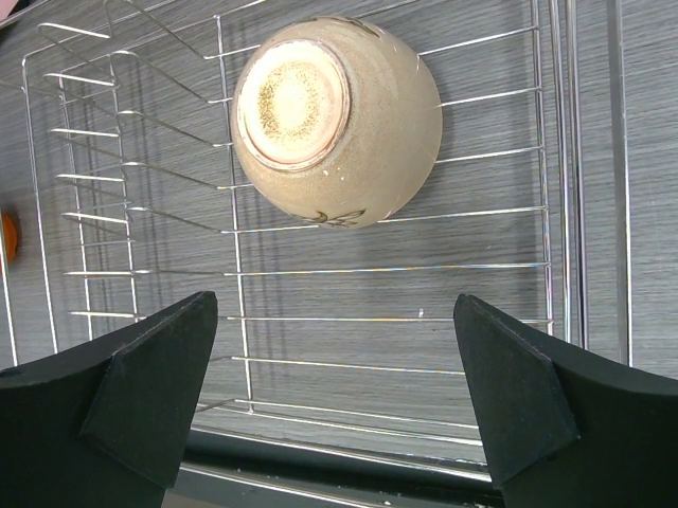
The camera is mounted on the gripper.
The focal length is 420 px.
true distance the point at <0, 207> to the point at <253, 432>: 36.9 cm
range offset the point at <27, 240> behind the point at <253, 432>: 9.9 cm
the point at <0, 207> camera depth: 44.0 cm
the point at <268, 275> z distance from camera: 30.8 cm
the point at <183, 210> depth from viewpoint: 33.6 cm
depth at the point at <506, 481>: 10.4 cm
